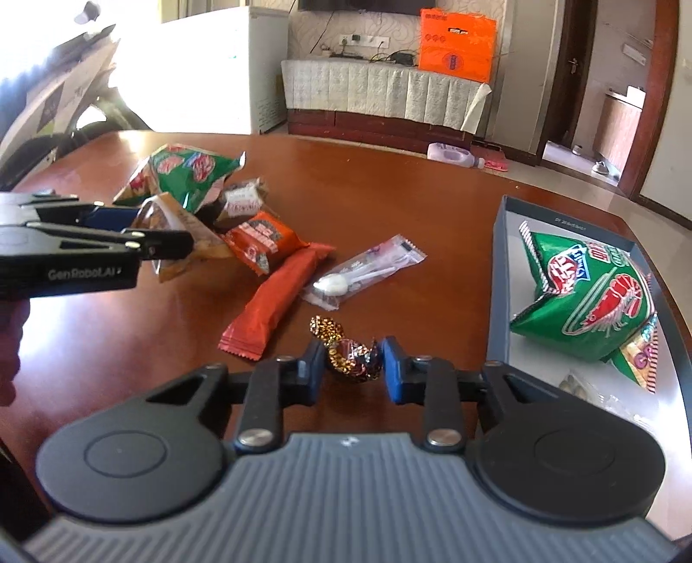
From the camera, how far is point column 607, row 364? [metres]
0.17 m.
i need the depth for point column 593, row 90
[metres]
2.35 m.
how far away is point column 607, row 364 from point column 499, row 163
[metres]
1.88 m.
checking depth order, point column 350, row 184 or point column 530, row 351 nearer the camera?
Point column 530, row 351.
